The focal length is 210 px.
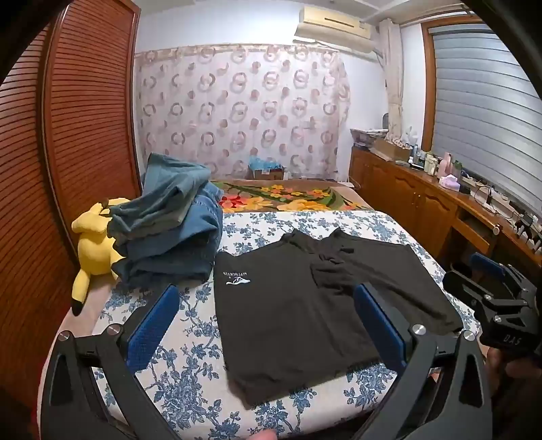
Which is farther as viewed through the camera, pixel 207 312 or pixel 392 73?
pixel 392 73

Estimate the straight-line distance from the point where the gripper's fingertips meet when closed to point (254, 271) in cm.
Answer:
22.7

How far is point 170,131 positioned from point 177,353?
7.097 ft

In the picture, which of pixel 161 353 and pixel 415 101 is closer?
pixel 161 353

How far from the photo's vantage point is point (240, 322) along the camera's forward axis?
0.266 meters

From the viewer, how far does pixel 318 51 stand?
1.541m

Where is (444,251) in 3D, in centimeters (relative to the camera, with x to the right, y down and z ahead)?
(124.3, 15.8, 107.0)

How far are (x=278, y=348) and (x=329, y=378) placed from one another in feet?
0.249

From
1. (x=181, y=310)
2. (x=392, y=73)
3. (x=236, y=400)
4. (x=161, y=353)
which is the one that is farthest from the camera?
(x=392, y=73)

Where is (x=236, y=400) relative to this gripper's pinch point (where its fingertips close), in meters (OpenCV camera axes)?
(-0.032, 0.154, 0.042)

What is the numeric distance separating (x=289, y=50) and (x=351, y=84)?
761 millimetres

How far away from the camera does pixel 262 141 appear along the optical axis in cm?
203.0

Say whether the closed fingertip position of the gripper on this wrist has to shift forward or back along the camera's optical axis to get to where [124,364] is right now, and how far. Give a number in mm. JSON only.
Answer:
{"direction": "back", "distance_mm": 85}

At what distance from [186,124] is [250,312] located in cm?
208.7

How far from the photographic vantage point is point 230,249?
1.334 ft

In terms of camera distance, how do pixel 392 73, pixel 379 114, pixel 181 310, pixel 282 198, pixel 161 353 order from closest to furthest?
pixel 161 353, pixel 181 310, pixel 282 198, pixel 392 73, pixel 379 114

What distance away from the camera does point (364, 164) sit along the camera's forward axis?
1.956 meters

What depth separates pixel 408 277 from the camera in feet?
1.081

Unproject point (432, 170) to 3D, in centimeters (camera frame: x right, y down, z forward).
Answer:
(139.0, -49.2, 130.5)

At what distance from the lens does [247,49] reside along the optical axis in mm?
1495

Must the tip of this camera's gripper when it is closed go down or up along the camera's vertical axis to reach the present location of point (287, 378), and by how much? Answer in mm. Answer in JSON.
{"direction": "down", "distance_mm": 137}

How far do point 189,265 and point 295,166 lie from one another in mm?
2050

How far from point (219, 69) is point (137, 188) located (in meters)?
1.403

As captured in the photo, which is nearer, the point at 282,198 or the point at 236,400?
the point at 236,400

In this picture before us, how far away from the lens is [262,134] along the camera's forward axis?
6.535 feet

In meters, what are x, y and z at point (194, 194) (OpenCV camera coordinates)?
(-0.111, -0.053, 0.311)

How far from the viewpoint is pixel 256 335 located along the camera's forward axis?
249 millimetres
